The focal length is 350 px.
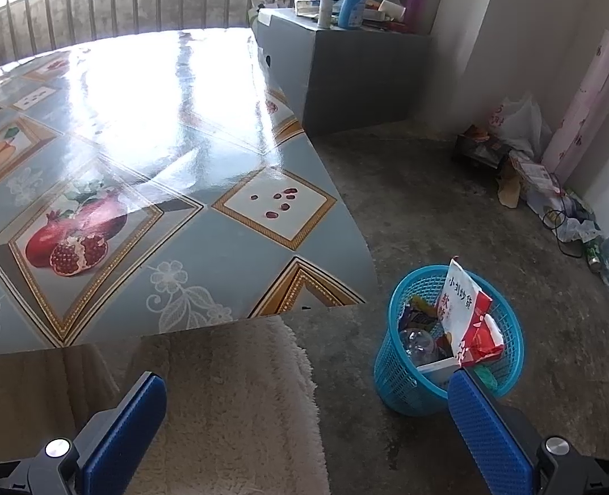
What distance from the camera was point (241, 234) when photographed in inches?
8.73

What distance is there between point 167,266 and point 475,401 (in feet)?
0.58

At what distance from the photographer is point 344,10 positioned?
89.1 centimetres

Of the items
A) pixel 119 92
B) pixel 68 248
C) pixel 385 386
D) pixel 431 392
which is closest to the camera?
pixel 68 248

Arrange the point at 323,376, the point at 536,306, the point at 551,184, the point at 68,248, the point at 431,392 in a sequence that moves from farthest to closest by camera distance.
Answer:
the point at 551,184 → the point at 536,306 → the point at 323,376 → the point at 431,392 → the point at 68,248

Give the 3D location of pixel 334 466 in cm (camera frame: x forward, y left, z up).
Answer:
(53.4, -5.4, -38.8)

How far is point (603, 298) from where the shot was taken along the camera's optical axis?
0.90 meters

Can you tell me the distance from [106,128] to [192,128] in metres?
0.09

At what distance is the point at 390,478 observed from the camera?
524 millimetres

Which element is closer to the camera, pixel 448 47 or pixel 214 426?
pixel 214 426

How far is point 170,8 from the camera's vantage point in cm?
176.0

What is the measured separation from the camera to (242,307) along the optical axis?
7.37 inches

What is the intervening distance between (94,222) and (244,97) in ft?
0.71

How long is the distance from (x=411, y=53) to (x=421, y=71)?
0.429 ft

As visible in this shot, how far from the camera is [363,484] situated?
1.686 feet

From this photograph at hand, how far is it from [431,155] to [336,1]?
2.162 ft

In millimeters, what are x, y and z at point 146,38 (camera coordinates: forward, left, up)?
(501, 279, 383)

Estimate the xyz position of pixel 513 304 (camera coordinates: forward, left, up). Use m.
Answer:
(0.824, -0.570, -0.144)

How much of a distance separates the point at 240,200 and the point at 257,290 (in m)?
0.08

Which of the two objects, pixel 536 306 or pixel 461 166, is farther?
pixel 461 166

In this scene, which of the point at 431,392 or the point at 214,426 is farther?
the point at 431,392

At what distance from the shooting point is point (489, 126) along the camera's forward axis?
126.0cm

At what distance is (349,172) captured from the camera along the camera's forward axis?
1.09 m
